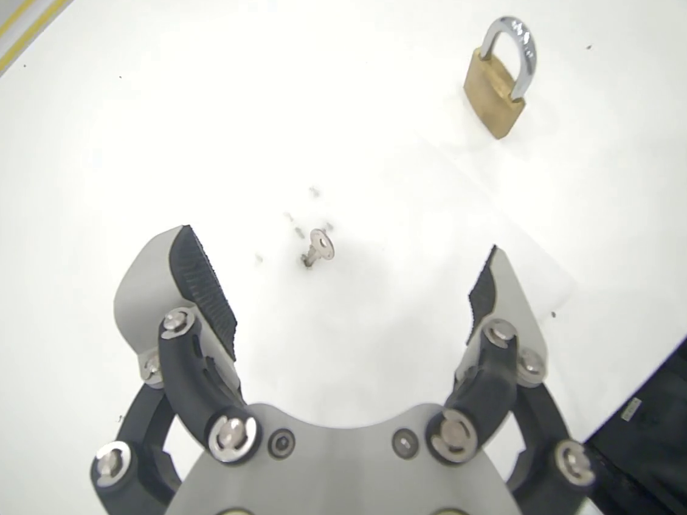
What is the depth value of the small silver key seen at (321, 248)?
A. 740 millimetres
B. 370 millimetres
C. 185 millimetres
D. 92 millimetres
C
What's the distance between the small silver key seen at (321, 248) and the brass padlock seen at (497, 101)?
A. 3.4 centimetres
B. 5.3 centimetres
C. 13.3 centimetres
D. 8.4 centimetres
C
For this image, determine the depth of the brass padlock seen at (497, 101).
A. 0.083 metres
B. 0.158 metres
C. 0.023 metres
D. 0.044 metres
B
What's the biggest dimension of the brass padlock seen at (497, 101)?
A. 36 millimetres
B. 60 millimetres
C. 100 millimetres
B
